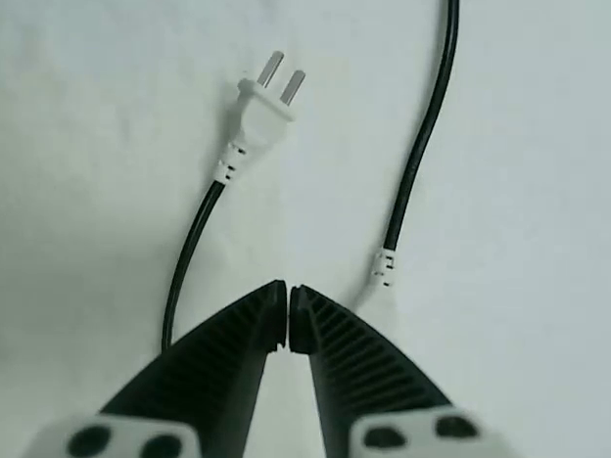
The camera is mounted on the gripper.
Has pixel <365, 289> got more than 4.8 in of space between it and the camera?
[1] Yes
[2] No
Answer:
1
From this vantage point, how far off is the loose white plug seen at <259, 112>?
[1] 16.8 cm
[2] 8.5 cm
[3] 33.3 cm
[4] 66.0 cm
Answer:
1
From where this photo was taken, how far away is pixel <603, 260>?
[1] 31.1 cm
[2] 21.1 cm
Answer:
2
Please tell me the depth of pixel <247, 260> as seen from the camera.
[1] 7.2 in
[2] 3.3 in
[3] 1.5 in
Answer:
1
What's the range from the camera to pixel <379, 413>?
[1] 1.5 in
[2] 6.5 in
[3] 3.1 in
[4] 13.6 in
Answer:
3
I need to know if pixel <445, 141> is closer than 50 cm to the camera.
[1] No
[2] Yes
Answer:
2
